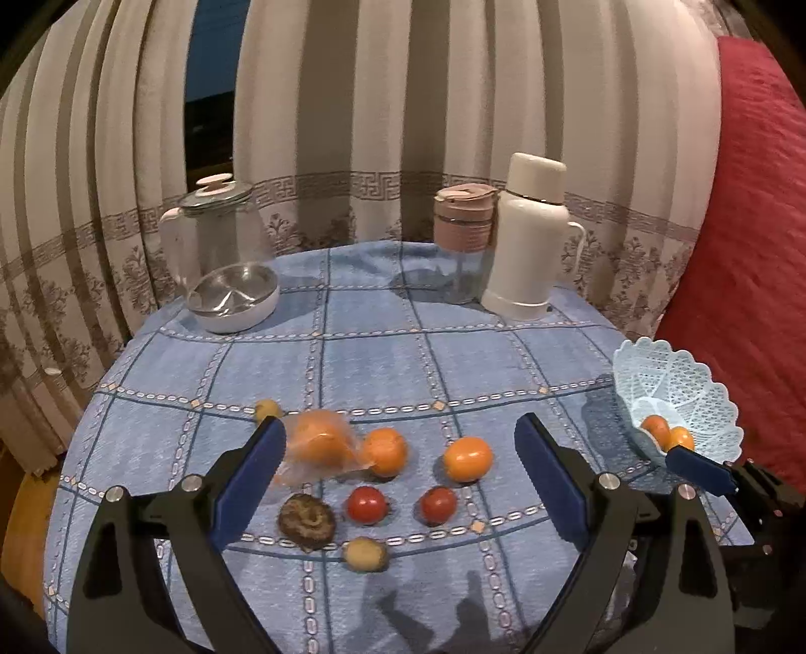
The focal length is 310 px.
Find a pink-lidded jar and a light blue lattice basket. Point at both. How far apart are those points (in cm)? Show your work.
Pink-lidded jar: at (463, 208), depth ≈ 38.5 cm
Light blue lattice basket: at (659, 380), depth ≈ 31.1 cm
Offset across the image ≈ 35.7 cm
Depth offset = 38.5 − 31.1 = 7.4 cm
Straight-line distance = √(offset across the image² + depth offset²) = √(35.7² + 7.4²) = 36.5 cm
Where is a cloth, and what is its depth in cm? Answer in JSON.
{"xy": [359, 337], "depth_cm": 38.8}
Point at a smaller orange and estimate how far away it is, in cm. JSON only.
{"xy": [384, 448], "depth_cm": 22.3}
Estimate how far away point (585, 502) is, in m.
0.062
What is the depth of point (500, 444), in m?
0.264
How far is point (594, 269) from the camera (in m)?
0.733
